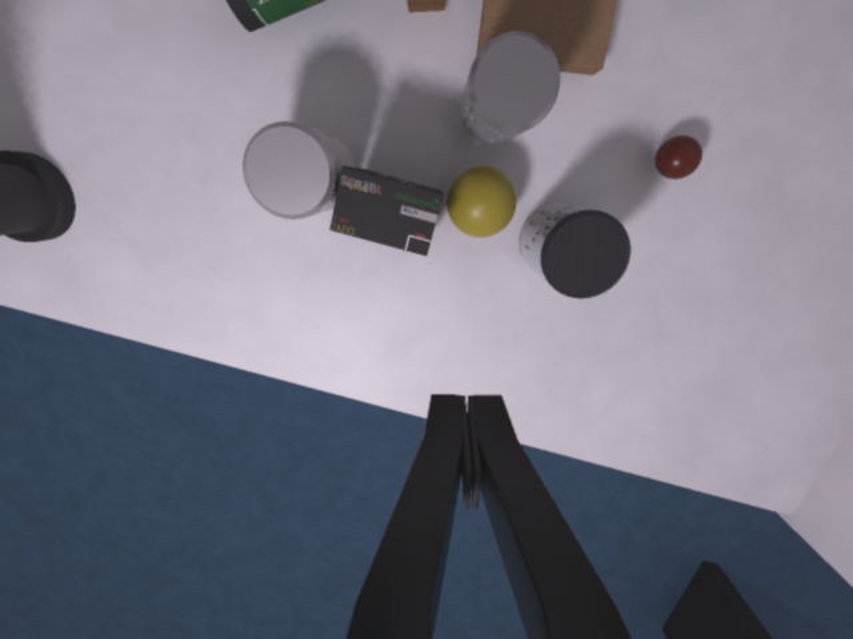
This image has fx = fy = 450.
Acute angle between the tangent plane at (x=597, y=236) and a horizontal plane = 0 deg
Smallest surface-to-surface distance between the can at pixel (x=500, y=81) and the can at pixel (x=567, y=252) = 7.3 cm
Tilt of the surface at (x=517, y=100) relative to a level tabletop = 0 deg
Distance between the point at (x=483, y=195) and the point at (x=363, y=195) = 11.1 cm
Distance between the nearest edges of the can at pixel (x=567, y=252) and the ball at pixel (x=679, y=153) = 7.6 cm
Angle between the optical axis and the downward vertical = 18 deg
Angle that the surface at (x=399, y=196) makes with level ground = 0 deg
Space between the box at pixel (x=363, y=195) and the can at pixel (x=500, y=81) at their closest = 5.8 cm
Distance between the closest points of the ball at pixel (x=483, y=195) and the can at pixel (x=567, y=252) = 1.9 cm
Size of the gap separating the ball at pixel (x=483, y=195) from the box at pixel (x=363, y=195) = 0.6 cm
